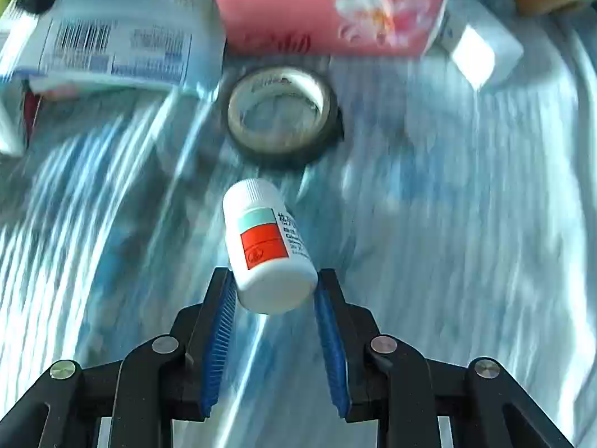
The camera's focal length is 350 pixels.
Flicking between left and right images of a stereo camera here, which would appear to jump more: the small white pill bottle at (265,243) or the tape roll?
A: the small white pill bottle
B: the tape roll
A
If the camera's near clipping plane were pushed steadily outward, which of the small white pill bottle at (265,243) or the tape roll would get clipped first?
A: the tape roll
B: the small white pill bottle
B
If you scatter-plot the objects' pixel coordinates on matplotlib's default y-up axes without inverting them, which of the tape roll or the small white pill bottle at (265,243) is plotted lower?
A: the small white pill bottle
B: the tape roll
B
